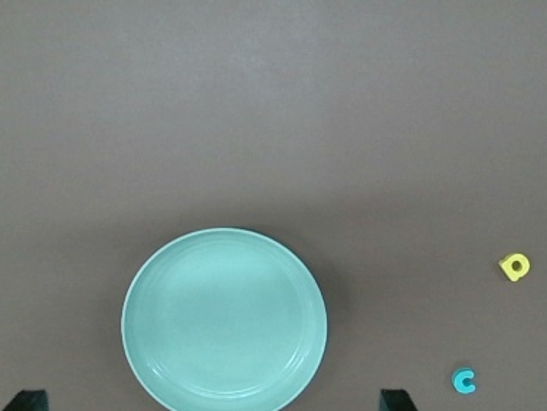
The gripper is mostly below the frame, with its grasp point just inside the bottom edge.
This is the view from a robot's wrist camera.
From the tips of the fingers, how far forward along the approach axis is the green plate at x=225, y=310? Around 0.385m forward.
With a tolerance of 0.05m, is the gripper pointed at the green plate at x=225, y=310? No.
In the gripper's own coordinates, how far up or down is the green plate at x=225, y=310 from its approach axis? You'd move 0.091m down.
